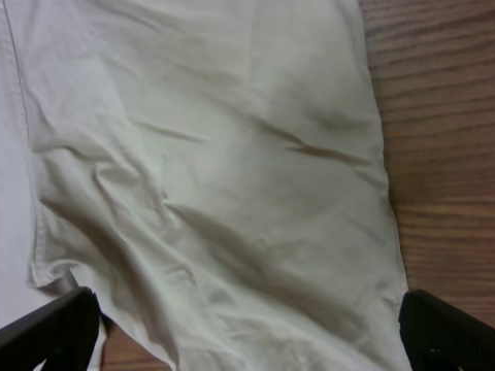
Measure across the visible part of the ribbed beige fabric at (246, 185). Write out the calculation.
True size ~ 30.1 cm
Endpoints: (36, 185), (387, 185)
Size in the image = 387 - 36 = 351 px
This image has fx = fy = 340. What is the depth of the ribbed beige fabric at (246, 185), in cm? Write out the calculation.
Distance from the camera = focal length * true size / size in the image = 340 * 30.1 / 351 = 29.2 cm
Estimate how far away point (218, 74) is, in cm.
24.4
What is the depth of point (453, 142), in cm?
22.5
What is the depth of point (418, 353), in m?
0.09
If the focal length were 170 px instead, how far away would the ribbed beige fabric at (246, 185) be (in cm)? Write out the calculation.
Distance from the camera = focal length * true size / size in the image = 170 * 30.1 / 351 = 14.6 cm
